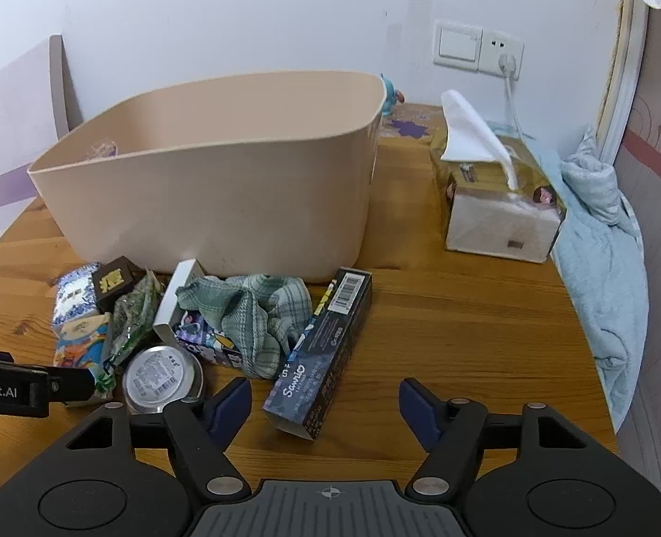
Can you measure the surface at (x=613, y=347) to the surface at (x=525, y=230)? Report lengths in millimetres.
Answer:
238 millimetres
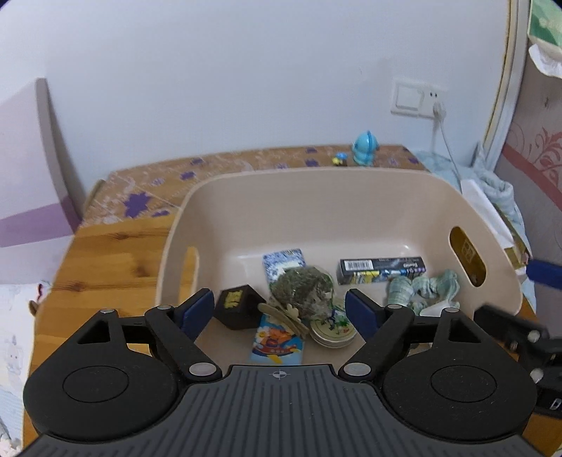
Can you measure the surface at (x=489, y=142) to the surface at (x=79, y=128)? Report lengths in millimetres.
Answer:
1127 millimetres
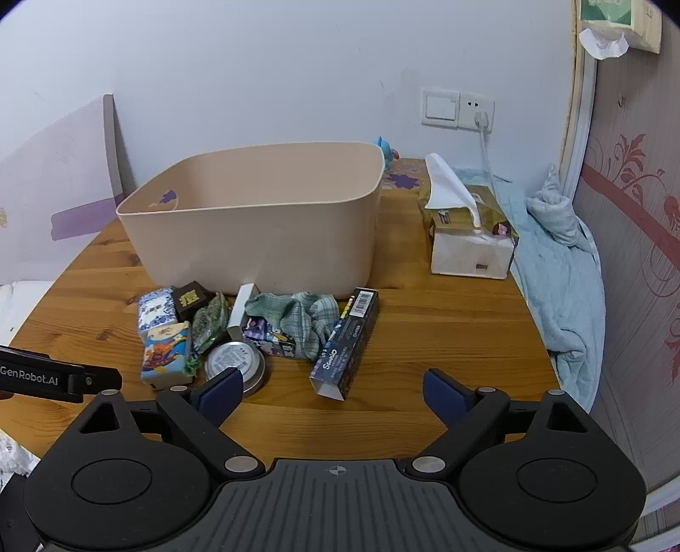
Can you measure the surface at (x=572, y=329) to the surface at (x=578, y=287)? Report lengths in millimetres.
Answer:
92 millimetres
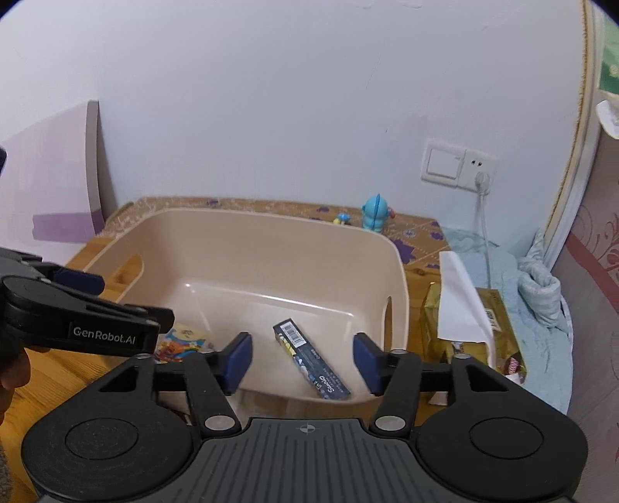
Can you measure the surface at (x=188, y=76) to the surface at (x=362, y=137)? Report lengths in millimetres.
Answer:
391 millimetres
